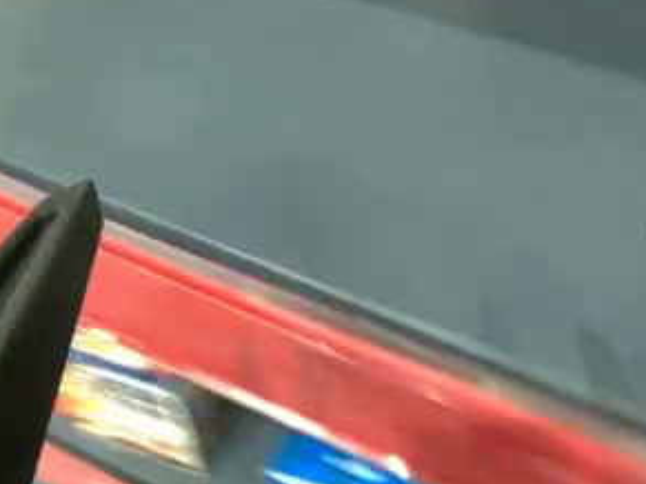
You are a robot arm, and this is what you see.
Prompt: Find the distance between the shelf at (513, 76) and the camera.
Response: 11.3 inches

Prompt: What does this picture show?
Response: It shows a blurred close view of a grey surface edged by a red strip, with shiny, colourful items below it and a black gripper finger at the left.

Prompt: I'm wondering how far point (436, 400) is from the shelf at (513, 76).
Response: 5.5 inches

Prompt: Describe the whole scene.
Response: A blurry, tilted view shows a broad, plain grey surface with a glossy red band running along its lower edge. Below the band are a shiny item with orange, white and dark blue colouring and a bright blue item, both partly out of view. A dark, pointed gripper finger comes in from the left.

Prompt: How far do you reckon point (61, 447) is from point (220, 474)?
Response: 5.2 inches

